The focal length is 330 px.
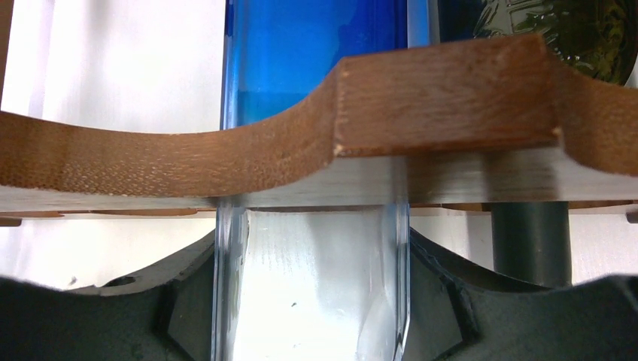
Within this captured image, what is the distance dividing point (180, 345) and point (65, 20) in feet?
1.058

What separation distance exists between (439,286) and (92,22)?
32.7 cm

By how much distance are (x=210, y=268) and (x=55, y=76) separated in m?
0.280

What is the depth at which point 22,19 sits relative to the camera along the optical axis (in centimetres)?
28.5

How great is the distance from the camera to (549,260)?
0.133 m

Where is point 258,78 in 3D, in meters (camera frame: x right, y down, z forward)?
(-0.019, -0.033, 0.103)

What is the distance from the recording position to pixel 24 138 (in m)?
0.070

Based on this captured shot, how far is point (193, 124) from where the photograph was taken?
0.228 m

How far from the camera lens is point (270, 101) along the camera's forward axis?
0.102 m

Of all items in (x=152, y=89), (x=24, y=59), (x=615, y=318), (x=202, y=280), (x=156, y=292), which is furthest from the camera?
(x=24, y=59)

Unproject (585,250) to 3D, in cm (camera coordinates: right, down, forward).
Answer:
(13.8, 3.6, 16.6)

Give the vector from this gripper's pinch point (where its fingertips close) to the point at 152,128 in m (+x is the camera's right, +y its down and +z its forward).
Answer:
(-0.119, -0.055, 0.087)

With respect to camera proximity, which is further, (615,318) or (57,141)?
(57,141)

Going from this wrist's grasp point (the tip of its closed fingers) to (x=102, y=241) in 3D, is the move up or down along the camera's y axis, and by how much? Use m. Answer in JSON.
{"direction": "down", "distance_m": 0.026}

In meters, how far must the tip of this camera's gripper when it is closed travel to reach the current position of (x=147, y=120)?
0.164

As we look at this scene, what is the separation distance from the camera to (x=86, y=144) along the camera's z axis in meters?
0.074

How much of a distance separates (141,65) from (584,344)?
0.290m

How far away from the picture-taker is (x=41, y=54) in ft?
0.903

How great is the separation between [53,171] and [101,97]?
22.5cm

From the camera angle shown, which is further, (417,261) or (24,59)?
(24,59)

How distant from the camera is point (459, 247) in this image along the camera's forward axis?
0.578ft

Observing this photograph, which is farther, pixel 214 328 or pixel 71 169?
pixel 214 328

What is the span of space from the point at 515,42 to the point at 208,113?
209mm

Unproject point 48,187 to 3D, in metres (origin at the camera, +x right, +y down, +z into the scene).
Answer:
(-0.057, 0.001, 0.069)

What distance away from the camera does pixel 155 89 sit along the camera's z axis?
242 mm

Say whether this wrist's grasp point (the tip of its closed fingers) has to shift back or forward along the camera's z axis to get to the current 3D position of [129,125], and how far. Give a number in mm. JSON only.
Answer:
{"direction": "forward", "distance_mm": 93}

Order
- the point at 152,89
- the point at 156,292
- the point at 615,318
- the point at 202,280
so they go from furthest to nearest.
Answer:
the point at 152,89, the point at 202,280, the point at 156,292, the point at 615,318
